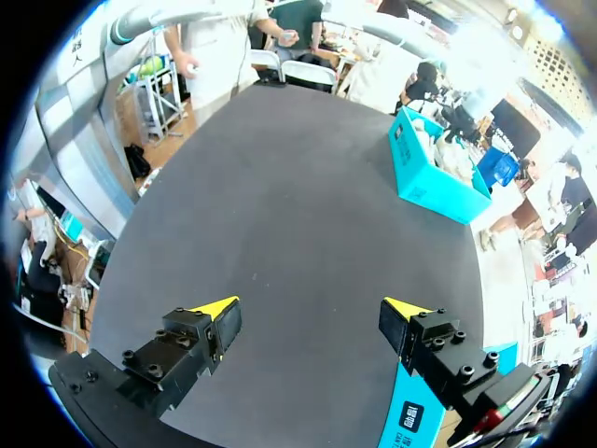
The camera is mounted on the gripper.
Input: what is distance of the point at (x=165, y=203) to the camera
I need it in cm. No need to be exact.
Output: approx. 35 cm
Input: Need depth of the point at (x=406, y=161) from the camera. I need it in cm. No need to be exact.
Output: approx. 49 cm
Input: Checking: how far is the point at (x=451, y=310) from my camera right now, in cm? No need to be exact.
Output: approx. 36 cm
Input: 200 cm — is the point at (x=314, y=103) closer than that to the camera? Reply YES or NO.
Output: YES
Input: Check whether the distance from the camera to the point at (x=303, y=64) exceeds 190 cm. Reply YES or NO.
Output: NO
